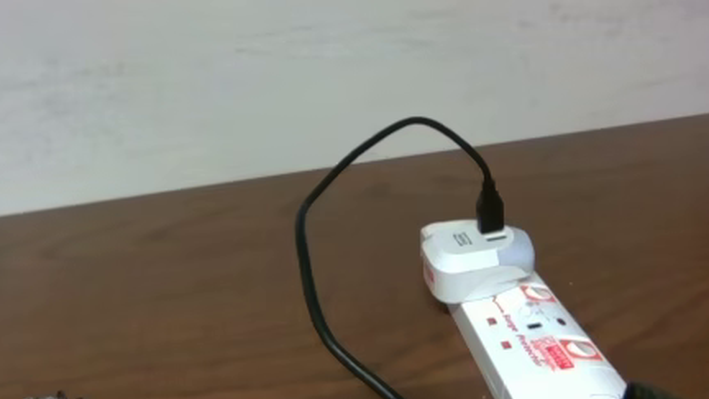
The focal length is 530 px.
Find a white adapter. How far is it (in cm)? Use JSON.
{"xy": [478, 263], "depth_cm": 33.8}
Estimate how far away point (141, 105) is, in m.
0.565
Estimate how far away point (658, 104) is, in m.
0.631
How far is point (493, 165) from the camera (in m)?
0.583
